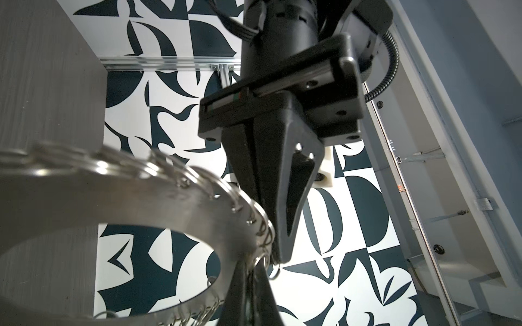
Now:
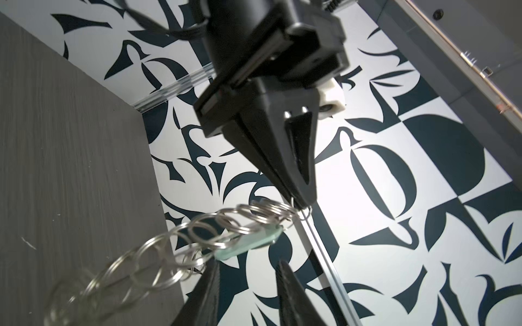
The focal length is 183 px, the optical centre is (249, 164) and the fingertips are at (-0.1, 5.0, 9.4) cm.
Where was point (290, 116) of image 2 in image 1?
[300, 150]
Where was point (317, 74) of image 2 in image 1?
[333, 130]
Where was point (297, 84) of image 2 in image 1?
[314, 127]
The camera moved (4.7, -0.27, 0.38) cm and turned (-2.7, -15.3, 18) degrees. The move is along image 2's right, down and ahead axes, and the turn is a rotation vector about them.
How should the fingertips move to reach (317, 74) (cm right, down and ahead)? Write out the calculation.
Same point in image 1: (333, 130)
Lens distortion: small
Corrected for the turn = (333, 130) rotated by (2.7, 15.3, -18) degrees = (383, 77)
Parallax in x = 383 - 317 = 66 px
Pixels from centre = 383 - 249 = 134 px
Depth = (focal length * move right - pixels from centre * move ahead) / parallax = (183 * 4.7 - 134 * 0.38) / 66 = (860.1 - 50.92) / 66 = 809.18 / 66 = 12.3 cm
Right of the camera ~ 4.6 cm
Down from the camera ~ -5.8 cm
Offset = (right, down, depth) - fingertips = (4.6, -5.8, 12.3) - (-0.1, 5.0, 9.4) = (4.7, -10.8, 2.9) cm
Between the fingers? no
